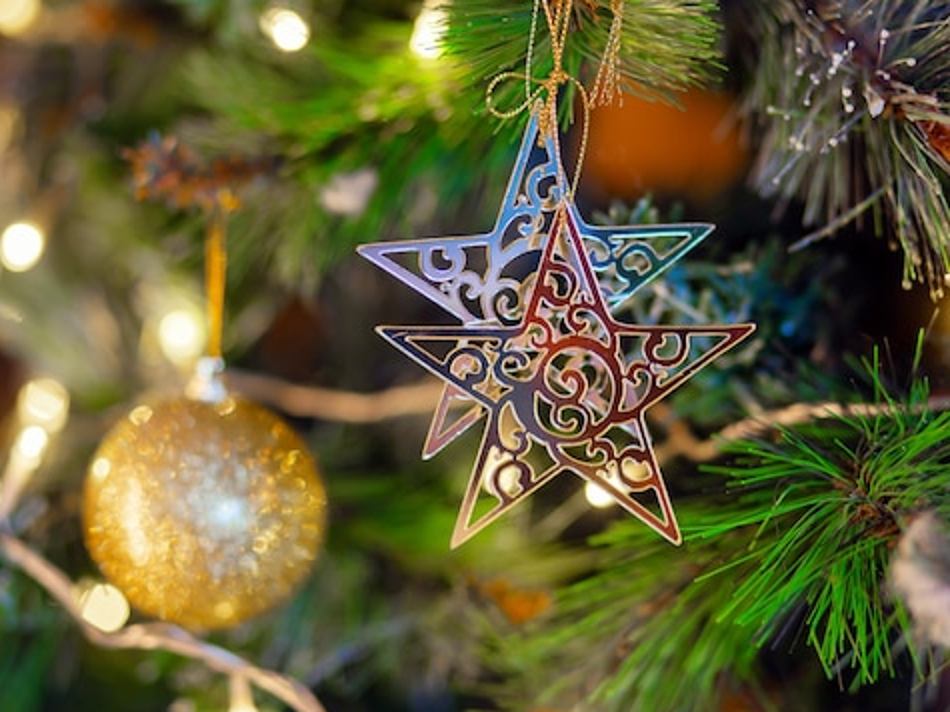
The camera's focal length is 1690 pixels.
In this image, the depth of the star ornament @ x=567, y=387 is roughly 373 mm.
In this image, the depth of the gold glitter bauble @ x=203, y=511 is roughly 405 mm.
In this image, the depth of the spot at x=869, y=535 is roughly 356 mm.
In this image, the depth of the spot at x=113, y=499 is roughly 411 mm.
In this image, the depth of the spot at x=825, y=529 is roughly 361 mm.
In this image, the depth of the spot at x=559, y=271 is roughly 370 mm.
